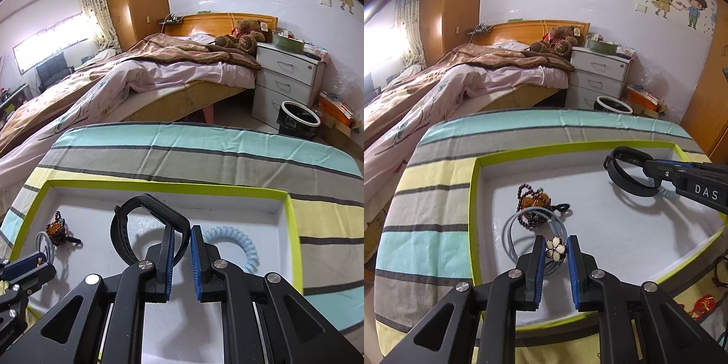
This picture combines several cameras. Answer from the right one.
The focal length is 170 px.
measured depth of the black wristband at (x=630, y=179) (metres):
0.15
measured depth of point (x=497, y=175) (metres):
0.18
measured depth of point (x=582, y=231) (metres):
0.15
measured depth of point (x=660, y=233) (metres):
0.14
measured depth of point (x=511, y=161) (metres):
0.17
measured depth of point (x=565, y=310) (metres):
0.10
